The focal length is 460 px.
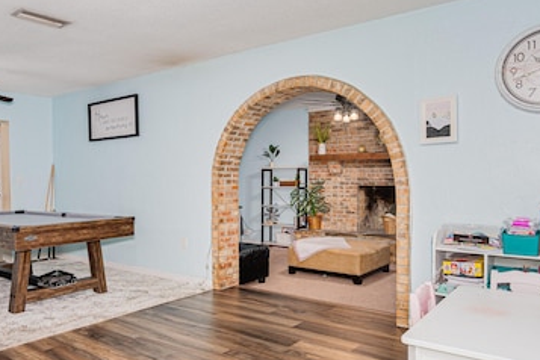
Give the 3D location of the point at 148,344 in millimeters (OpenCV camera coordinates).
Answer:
(-886, 1197, 3200)

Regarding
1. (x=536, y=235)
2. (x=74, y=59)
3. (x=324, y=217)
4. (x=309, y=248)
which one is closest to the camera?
(x=536, y=235)

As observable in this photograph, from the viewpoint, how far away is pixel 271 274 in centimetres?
574

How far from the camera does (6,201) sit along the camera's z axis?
658cm

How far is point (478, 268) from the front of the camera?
10.6 feet

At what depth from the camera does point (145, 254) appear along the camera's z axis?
5502 millimetres

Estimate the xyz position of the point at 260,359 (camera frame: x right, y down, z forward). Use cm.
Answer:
(-7, 119, 300)

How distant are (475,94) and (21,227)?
3670 millimetres

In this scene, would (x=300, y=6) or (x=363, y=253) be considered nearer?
(x=300, y=6)

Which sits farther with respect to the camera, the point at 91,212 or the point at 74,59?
the point at 91,212

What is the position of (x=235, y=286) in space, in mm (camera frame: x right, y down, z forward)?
(-399, 1185, 4991)

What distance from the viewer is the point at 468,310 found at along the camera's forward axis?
6.67ft

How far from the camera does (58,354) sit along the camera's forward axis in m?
2.93

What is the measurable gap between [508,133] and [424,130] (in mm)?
562

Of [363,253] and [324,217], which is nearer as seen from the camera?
[363,253]

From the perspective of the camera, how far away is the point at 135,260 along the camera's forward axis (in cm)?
561

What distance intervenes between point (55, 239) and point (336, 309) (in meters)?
2.61

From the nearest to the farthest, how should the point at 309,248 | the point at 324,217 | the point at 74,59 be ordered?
the point at 74,59
the point at 309,248
the point at 324,217

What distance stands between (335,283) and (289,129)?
12.8 ft

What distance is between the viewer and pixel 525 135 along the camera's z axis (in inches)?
131

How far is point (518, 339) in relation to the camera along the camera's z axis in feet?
5.54

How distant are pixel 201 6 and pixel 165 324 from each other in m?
2.51

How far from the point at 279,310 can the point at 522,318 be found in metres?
2.43
